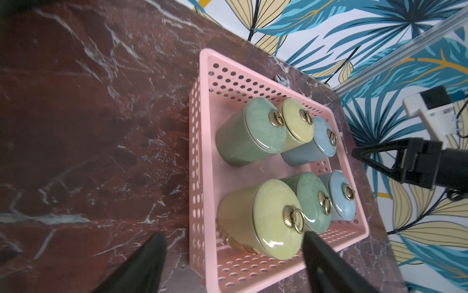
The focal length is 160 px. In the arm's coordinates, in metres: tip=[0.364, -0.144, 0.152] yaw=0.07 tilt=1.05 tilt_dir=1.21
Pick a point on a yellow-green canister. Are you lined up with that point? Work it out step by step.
Yellow-green canister: pixel (251, 136)
Spot straight below the gripper: (165, 233)
Error right in the image ≈ 0.063 m
Error up in the image ≈ 0.104 m
Image right, in the arm's axes = (cos(yaw), sin(yaw)) = (cos(0.07), sin(0.07)) = (0.998, 0.070)
Image up, in the arm's axes = (-sin(yaw), cos(yaw)) = (-0.070, 0.998)
Move = error right × image right + error up × image up = 0.063 × (0.998, 0.070) + 0.104 × (-0.070, 0.998) = (0.056, 0.108) m
Goal = tip + move = (0.364, -0.144) + (0.056, 0.108) = (0.420, -0.036) m
Distance to move = √(0.056² + 0.108²) = 0.122 m
Lined up (within 0.02 m)? 0.122 ≥ 0.02, so no
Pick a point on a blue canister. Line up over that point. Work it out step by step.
Blue canister: pixel (317, 150)
Spot straight below the gripper: (165, 233)
Error right in the image ≈ 0.227 m
Error up in the image ≈ 0.128 m
Image right, in the arm's axes = (cos(yaw), sin(yaw)) = (cos(0.07), sin(0.07)) = (0.998, 0.070)
Image up, in the arm's axes = (-sin(yaw), cos(yaw)) = (-0.070, 0.998)
Move = error right × image right + error up × image up = 0.227 × (0.998, 0.070) + 0.128 × (-0.070, 0.998) = (0.218, 0.144) m
Goal = tip + move = (0.364, -0.144) + (0.218, 0.144) = (0.582, 0.000) m
Distance to move = √(0.218² + 0.144²) = 0.261 m
Lined up to begin with (within 0.02 m)? 0.261 ≥ 0.02, so no
